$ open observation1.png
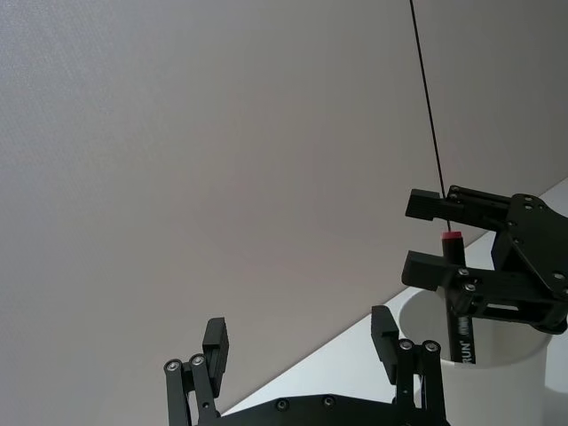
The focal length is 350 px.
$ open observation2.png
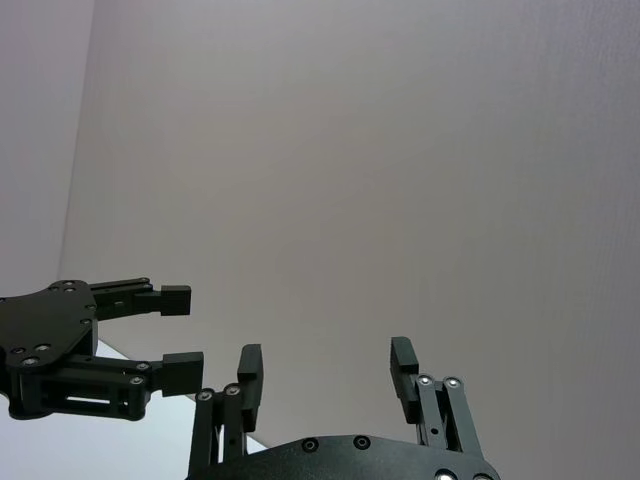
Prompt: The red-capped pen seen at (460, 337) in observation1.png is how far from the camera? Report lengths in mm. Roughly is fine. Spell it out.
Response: Two hundred forty-three millimetres

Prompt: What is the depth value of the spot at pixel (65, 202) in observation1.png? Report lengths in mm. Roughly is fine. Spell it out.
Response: Two hundred seventy-one millimetres

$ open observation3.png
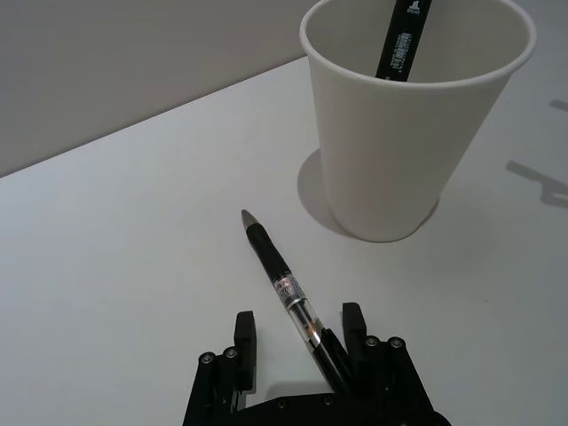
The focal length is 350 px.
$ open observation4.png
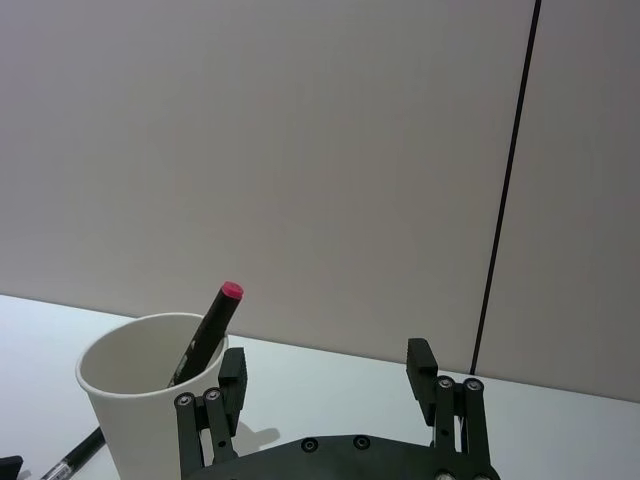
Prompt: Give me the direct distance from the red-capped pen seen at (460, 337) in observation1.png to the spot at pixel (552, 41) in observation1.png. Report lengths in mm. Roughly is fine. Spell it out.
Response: Five hundred fifty-three millimetres

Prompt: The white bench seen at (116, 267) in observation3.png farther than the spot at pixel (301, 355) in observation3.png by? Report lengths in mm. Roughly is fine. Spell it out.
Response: Thirty-seven millimetres

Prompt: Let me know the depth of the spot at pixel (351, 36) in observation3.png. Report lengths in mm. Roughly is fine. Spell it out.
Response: One hundred sixty-seven millimetres

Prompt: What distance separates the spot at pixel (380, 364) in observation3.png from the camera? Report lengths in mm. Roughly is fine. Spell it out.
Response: One hundred thirty-nine millimetres

